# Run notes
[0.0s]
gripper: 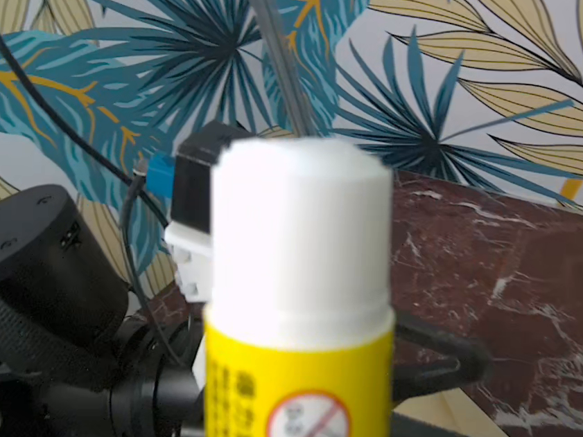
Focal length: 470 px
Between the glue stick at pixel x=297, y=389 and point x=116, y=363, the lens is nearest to the glue stick at pixel x=297, y=389.
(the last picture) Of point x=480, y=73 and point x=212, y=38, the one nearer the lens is point x=480, y=73.
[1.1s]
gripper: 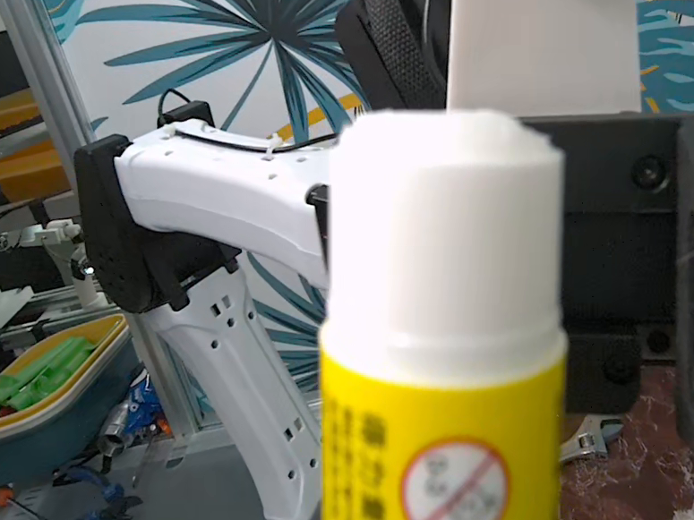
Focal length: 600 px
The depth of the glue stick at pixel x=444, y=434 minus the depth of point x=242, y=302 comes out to -423 millimeters.
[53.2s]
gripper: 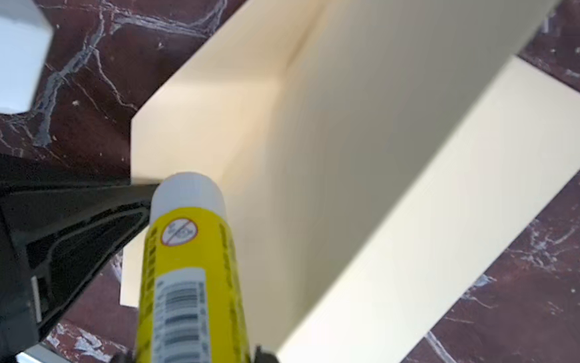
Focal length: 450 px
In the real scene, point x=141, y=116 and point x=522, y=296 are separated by 194 millimeters, point to point.
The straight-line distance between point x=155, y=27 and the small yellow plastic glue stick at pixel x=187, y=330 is 143 millimeters.
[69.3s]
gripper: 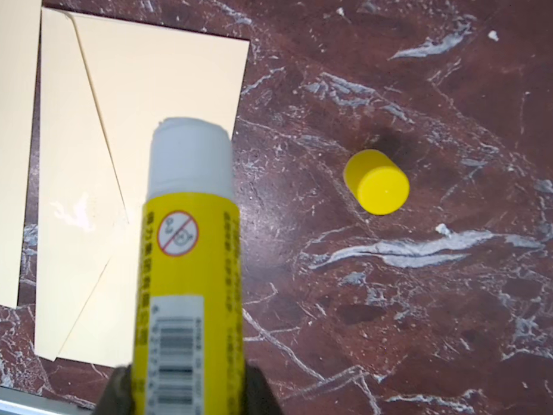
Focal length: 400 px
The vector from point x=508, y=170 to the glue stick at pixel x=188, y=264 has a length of 222 millimeters.
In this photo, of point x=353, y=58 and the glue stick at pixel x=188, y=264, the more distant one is point x=353, y=58.
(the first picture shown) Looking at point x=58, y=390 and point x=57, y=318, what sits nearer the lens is point x=57, y=318.
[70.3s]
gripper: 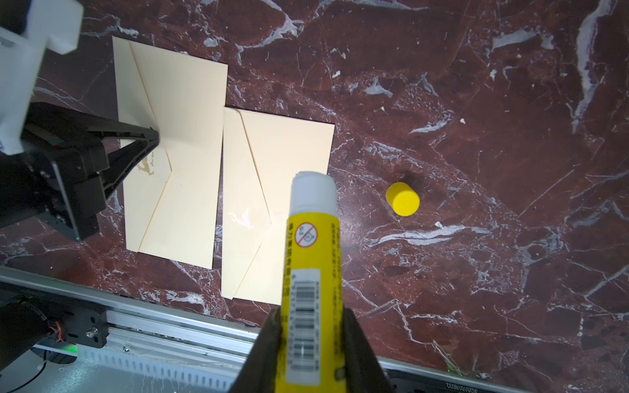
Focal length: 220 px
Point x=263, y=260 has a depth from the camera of 270 millimeters.
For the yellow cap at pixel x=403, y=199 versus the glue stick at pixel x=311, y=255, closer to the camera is the glue stick.
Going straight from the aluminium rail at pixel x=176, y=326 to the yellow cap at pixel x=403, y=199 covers 346 millimeters.
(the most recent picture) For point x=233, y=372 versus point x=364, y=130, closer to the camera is point x=364, y=130.
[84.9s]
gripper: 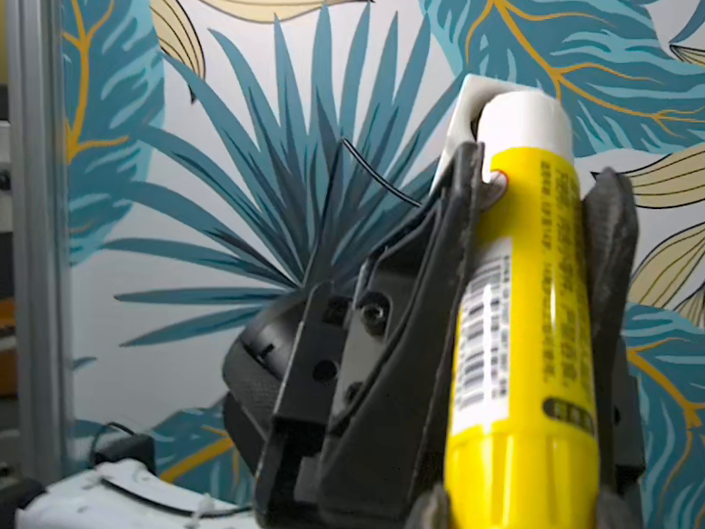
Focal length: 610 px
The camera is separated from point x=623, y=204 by 104 millimeters.
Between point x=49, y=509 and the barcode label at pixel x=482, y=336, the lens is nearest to the barcode label at pixel x=482, y=336.
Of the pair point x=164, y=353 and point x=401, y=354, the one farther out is point x=164, y=353.
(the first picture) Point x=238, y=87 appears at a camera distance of 890 millimeters.
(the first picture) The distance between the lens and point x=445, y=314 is 596 millimeters.
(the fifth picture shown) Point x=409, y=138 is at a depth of 215 millimeters.
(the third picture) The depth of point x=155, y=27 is 191 millimeters.
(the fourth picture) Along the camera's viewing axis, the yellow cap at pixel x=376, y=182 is 219 millimeters out.
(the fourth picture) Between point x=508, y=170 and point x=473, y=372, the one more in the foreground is point x=508, y=170.
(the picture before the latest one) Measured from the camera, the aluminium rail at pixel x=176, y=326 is 317 millimeters away.
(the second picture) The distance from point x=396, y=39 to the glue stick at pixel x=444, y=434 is 189 millimeters.
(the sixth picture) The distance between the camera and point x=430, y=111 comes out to 612 millimeters.
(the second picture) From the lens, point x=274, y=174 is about 330 millimeters away.
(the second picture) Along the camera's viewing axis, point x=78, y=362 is 908 millimeters out.
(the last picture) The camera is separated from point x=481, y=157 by 109 millimeters.
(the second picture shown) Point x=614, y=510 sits 590 millimeters from the camera.
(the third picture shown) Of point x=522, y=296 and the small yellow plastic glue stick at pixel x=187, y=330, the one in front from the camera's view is the small yellow plastic glue stick at pixel x=187, y=330.
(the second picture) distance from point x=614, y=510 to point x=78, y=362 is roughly 704 millimeters
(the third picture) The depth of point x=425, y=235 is 231 millimeters.
